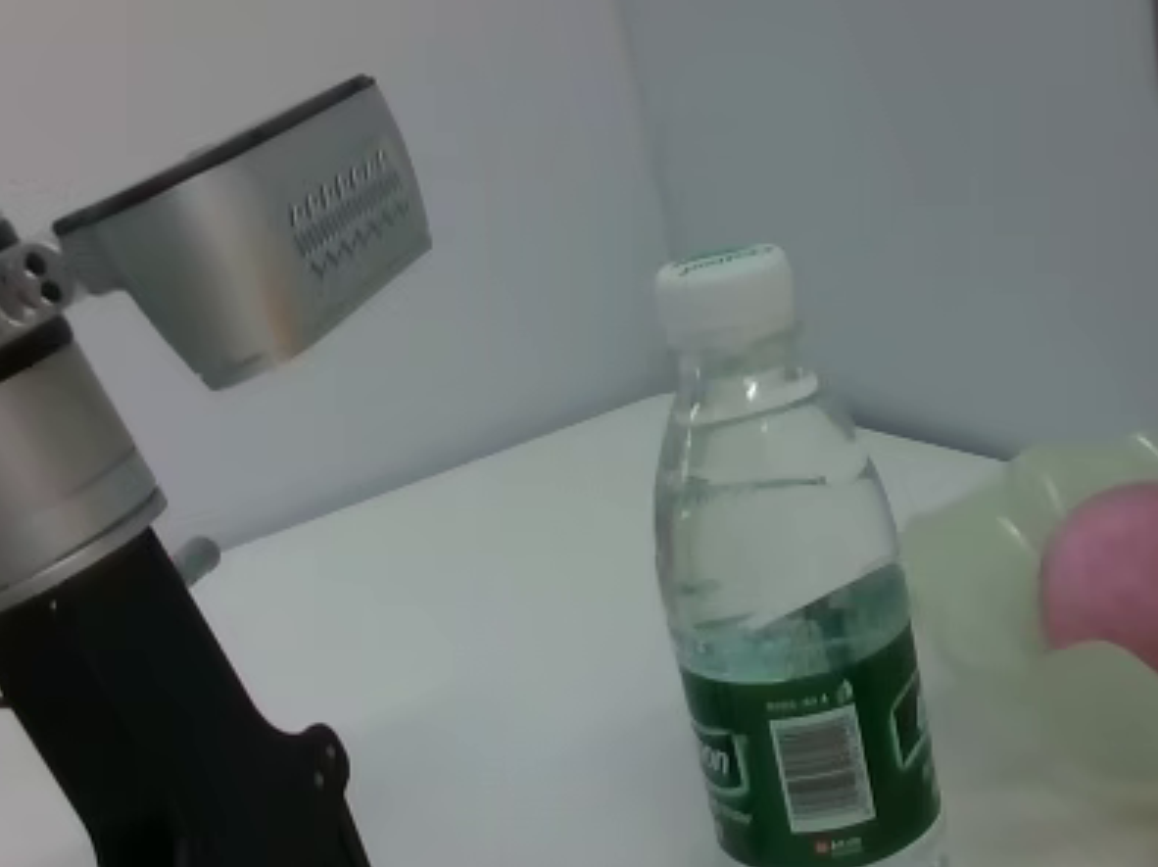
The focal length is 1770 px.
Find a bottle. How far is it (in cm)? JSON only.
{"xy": [777, 536], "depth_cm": 41.7}
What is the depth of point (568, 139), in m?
0.95
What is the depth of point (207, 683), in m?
0.40
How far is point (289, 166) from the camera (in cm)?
36.4
